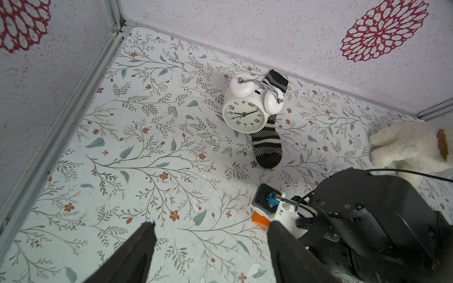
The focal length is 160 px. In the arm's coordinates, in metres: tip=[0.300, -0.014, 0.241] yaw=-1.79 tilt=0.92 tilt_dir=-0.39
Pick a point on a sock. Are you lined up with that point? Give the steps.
Sock: at (266, 140)
Spot straight below the gripper: (188, 221)
Gap right in the picture ≈ 0.181 m
Gap up in the picture ≈ 0.170 m
Picture right, in the arm's axes = (cos(yaw), sin(yaw)) = (cos(-1.79), sin(-1.79)) = (-0.217, -0.976)
Picture up, in the arm's axes = (-sin(yaw), cos(yaw)) = (0.976, -0.217)
Move = gap right × picture right + gap up × picture up = 0.181 × (-0.217, -0.976) + 0.170 × (0.976, -0.217) = (0.127, -0.214) m
New position = tip + move = (0.300, -0.014) + (0.127, -0.214) = (0.427, -0.228) m
Distance to move = √(0.127² + (-0.214)²) = 0.249 m
Lined up (within 0.02 m)? 0.249 ≥ 0.02, so no
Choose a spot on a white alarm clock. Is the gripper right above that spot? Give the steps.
White alarm clock: at (253, 99)
Spot straight below the gripper: (188, 221)
Gap right in the picture ≈ 0.103 m
Gap up in the picture ≈ 0.201 m
Picture right, in the arm's axes = (cos(yaw), sin(yaw)) = (cos(-1.79), sin(-1.79)) = (-0.217, -0.976)
Picture up, in the arm's axes = (-sin(yaw), cos(yaw)) = (0.976, -0.217)
Move = gap right × picture right + gap up × picture up = 0.103 × (-0.217, -0.976) + 0.201 × (0.976, -0.217) = (0.174, -0.144) m
New position = tip + move = (0.300, -0.014) + (0.174, -0.144) = (0.474, -0.158) m
Distance to move = √(0.174² + (-0.144)²) = 0.226 m
Lined up (within 0.02 m)? 0.226 ≥ 0.02, so no
